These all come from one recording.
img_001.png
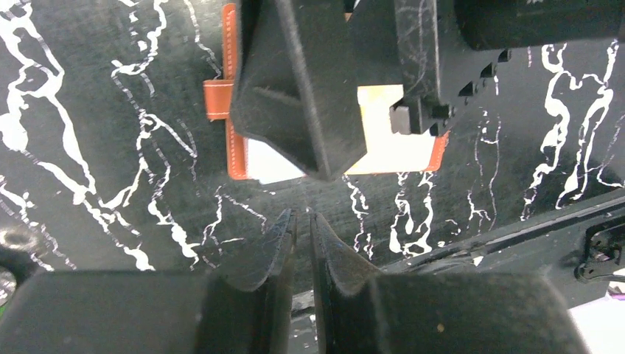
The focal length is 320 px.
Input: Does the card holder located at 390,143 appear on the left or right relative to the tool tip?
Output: For the card holder located at 390,143, it's right.
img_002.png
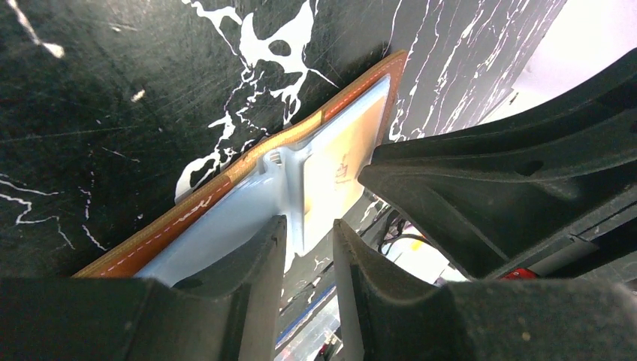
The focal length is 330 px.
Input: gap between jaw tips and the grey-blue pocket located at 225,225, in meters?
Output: 0.044 metres from the fingertips.
